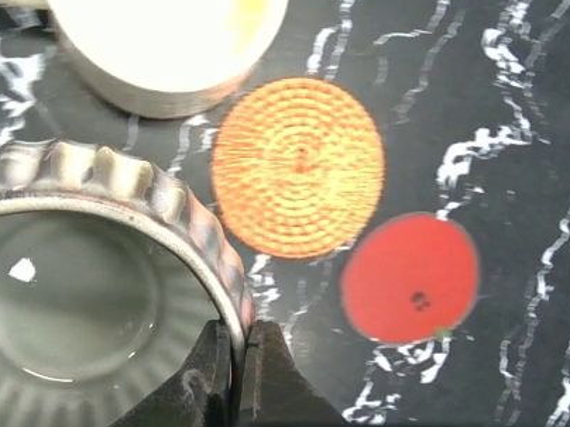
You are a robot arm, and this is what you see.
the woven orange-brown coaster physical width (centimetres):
9.7
